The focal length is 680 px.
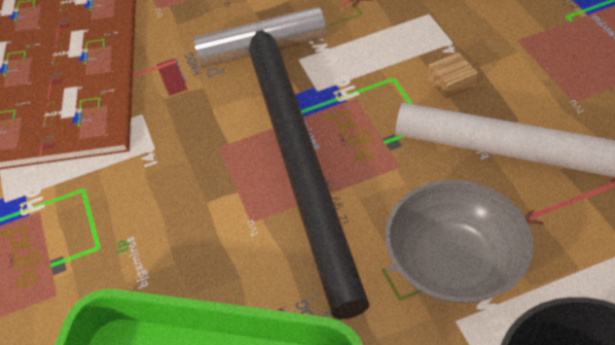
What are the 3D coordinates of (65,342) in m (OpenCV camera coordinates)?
(-0.147, 0.103, 0.403)

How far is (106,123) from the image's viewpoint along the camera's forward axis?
0.544 metres

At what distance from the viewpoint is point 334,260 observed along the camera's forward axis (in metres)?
0.438

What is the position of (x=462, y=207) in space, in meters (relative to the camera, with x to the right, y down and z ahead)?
(0.105, 0.024, 0.472)

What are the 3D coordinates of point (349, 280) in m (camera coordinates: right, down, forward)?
(0.026, 0.068, 0.429)

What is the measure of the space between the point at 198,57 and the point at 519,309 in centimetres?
31.7

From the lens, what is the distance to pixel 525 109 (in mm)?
537

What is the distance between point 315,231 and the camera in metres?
0.454

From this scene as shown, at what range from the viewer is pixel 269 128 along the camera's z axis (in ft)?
1.779

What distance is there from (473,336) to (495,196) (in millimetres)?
93

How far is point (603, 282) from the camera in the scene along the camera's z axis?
447 mm

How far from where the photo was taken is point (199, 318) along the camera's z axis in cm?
42.2

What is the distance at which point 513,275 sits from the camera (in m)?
0.430

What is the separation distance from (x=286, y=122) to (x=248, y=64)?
10.1 cm

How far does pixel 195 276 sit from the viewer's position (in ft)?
1.528
